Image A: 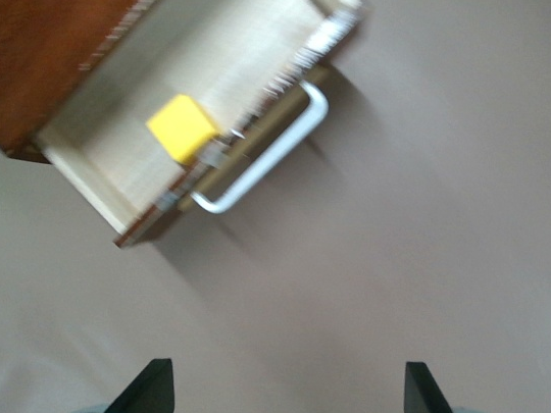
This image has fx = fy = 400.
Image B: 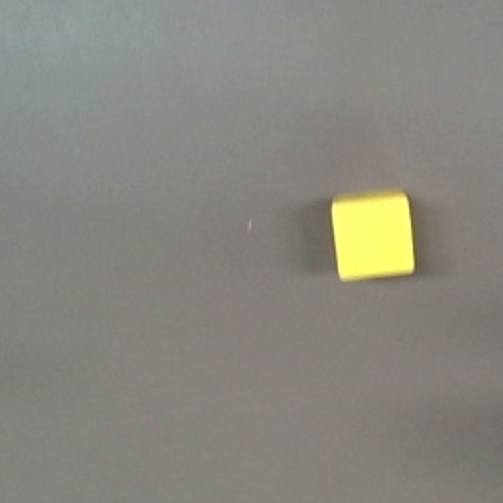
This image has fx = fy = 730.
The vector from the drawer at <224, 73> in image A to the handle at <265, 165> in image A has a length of 11.9 centimeters.
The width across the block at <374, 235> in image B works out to 5.3 centimeters.
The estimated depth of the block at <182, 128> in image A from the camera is 38.7 centimeters.
